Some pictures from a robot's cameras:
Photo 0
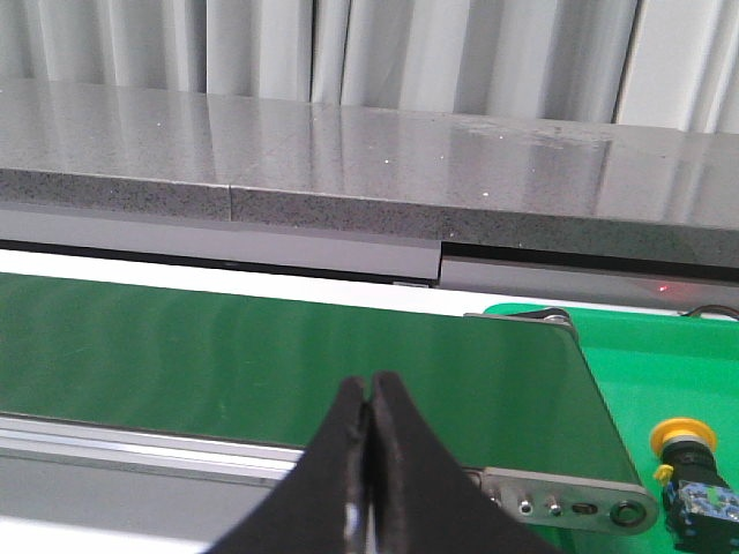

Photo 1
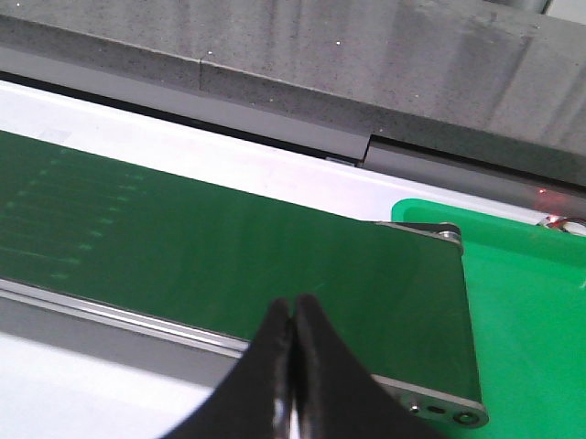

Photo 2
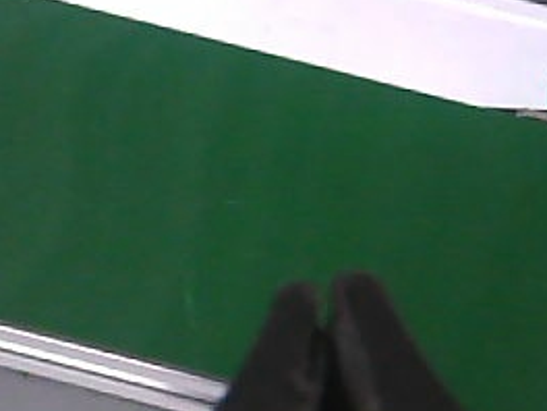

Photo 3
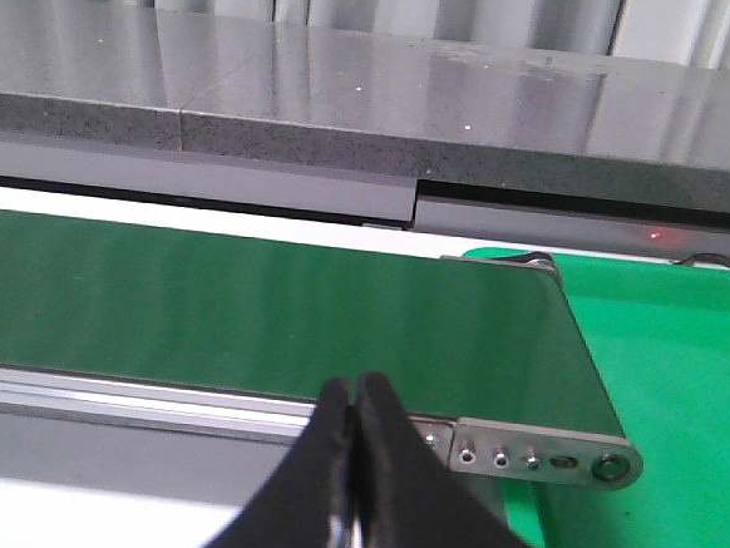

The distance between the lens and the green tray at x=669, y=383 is 419mm.
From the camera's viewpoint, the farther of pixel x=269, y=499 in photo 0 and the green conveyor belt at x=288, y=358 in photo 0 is the green conveyor belt at x=288, y=358 in photo 0.
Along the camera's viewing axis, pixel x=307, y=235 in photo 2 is 345mm out.
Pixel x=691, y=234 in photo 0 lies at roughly 542mm from the camera.
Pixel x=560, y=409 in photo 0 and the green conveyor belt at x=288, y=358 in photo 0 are 159mm apart.
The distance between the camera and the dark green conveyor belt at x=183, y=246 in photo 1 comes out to 347mm.
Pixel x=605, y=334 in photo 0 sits 496mm from the camera.
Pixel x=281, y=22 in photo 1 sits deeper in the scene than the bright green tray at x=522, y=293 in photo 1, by 206mm.
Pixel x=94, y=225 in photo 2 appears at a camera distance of 335mm.
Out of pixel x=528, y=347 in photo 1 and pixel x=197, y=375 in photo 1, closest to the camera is pixel x=197, y=375 in photo 1.
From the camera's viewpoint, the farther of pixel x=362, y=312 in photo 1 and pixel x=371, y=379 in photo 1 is pixel x=362, y=312 in photo 1.
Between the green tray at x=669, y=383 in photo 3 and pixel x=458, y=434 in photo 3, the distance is 220mm.
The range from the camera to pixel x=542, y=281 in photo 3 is 387mm.
